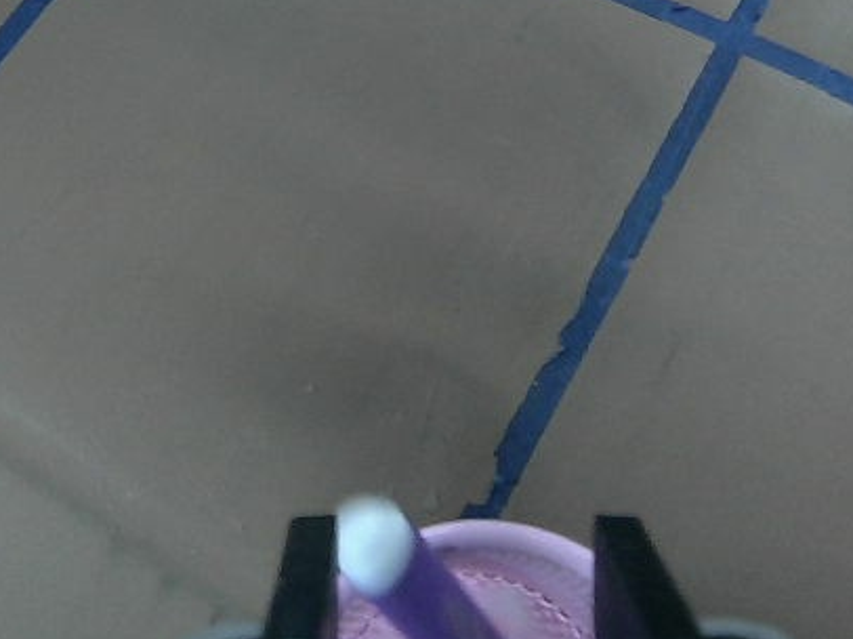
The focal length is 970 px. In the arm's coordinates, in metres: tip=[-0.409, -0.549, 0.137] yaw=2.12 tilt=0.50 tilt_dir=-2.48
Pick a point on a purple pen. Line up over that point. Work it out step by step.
Purple pen: at (385, 558)
Where the gripper would land: (473, 575)
Gap right in the image ≈ -0.016 m
Gap up in the image ≈ 0.002 m
Image right, in the arm's axes = (cos(yaw), sin(yaw)) = (cos(2.12), sin(2.12)) = (-0.522, 0.853)
Image up, in the arm's axes = (-sin(yaw), cos(yaw)) = (-0.853, -0.522)
Move = gap right · image right + gap up · image up = -0.016 · (-0.522, 0.853) + 0.002 · (-0.853, -0.522) = (0.007, -0.015) m
Target = tip + move = (-0.409, -0.549) + (0.007, -0.015) = (-0.402, -0.564) m
Length of the move = √(0.007² + (-0.015)²) = 0.017 m
Lined up before the move (within 0.02 m)? 0.017 < 0.02, so yes
